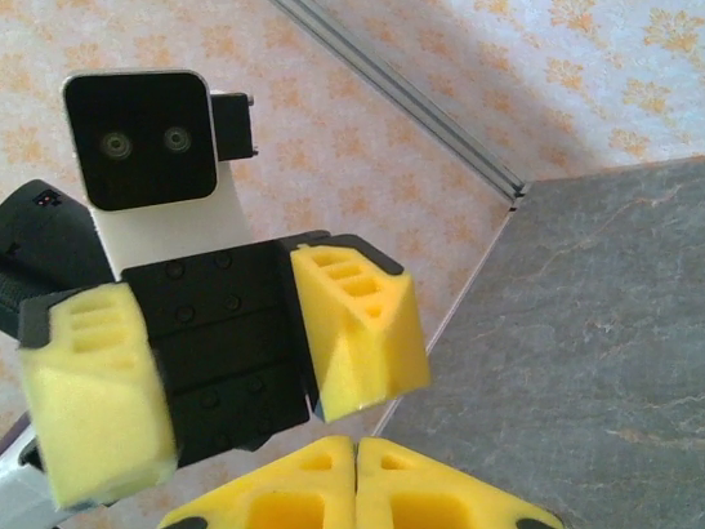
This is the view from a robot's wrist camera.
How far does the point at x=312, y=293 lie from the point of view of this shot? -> about 0.141 m
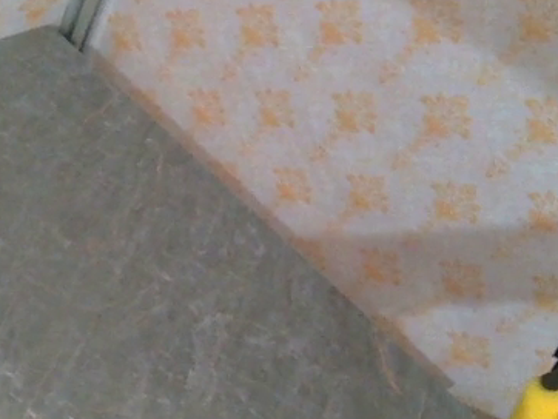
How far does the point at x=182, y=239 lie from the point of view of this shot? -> about 0.636 m
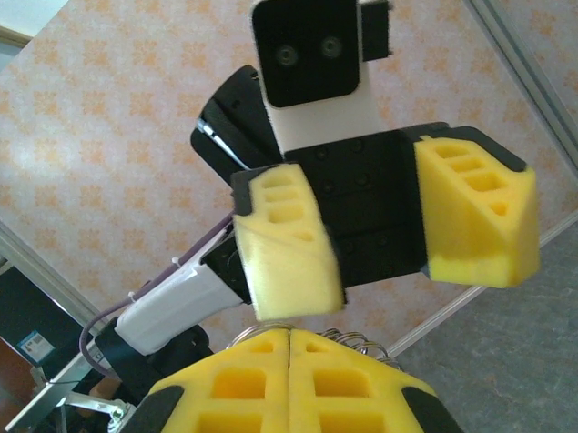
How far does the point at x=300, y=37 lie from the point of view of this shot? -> about 0.135 m
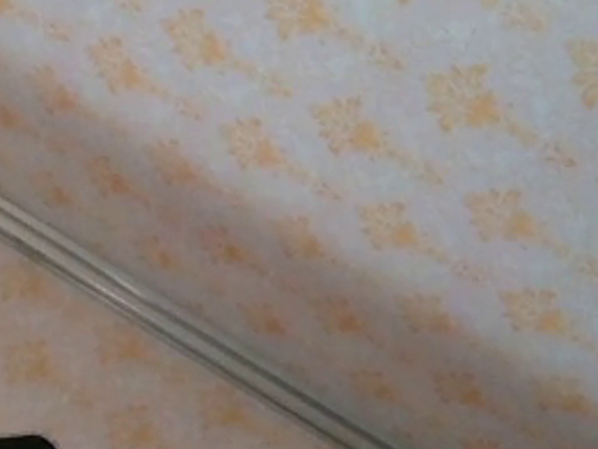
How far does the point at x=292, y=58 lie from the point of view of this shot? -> about 0.612 m
